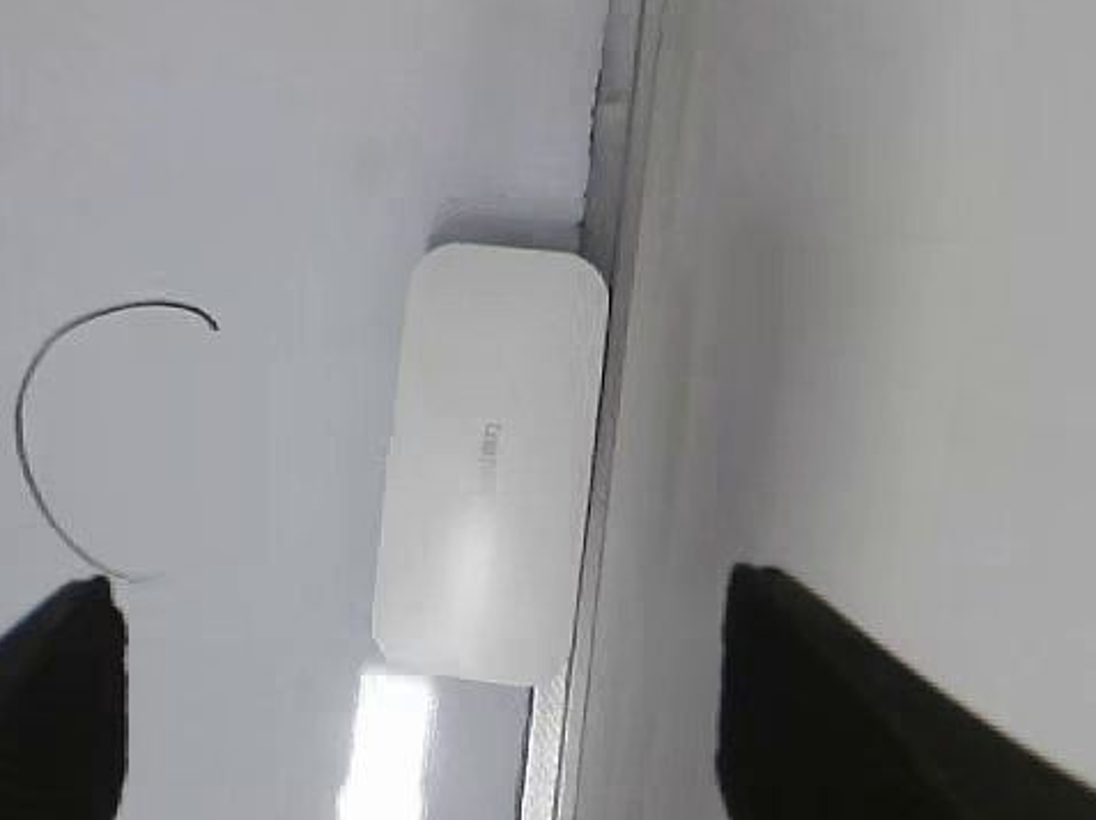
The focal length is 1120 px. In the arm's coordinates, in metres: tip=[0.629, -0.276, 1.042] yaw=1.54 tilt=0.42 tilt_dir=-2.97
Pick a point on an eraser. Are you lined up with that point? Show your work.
Eraser: at (485, 458)
Spot straight below the gripper: (469, 479)
Offset right in the image ≈ 0.006 m
Offset up in the image ≈ 0.006 m
Image right, in the arm's axes = (cos(yaw), sin(yaw)) = (cos(1.54), sin(1.54)) = (0.031, 1.000)
Image up, in the arm's axes = (-sin(yaw), cos(yaw)) = (-1.000, 0.031)
Move = offset right · image right + offset up · image up = 0.006 · (0.031, 1.000) + 0.006 · (-1.000, 0.031) = (-0.006, 0.006) m
Target = tip + move = (0.629, -0.276) + (-0.006, 0.006) = (0.623, -0.270) m
Length of the move = √((-0.006)² + 0.006²) = 0.008 m
Lined up (within 0.02 m)? 0.008 < 0.02, so yes
